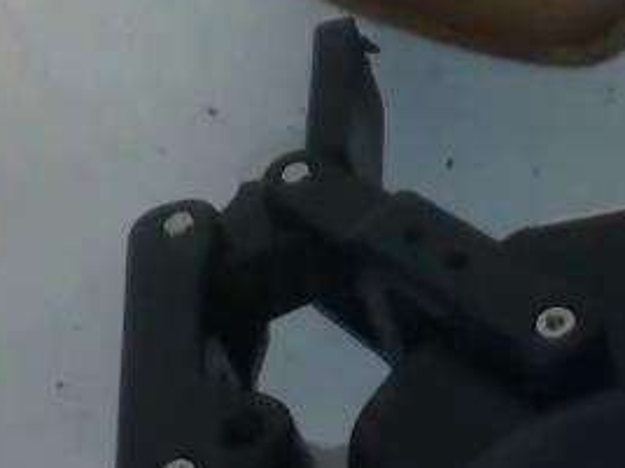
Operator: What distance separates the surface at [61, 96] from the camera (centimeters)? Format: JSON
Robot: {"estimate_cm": 36.4}
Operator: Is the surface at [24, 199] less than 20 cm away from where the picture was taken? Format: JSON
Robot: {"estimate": false}
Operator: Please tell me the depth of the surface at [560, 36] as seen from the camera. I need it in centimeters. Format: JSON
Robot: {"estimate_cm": 31.3}
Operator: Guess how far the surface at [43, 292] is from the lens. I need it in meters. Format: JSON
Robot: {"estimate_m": 0.417}
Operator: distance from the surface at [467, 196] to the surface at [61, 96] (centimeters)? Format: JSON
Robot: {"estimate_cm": 10.7}
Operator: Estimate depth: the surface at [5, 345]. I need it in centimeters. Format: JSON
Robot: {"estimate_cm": 43.5}
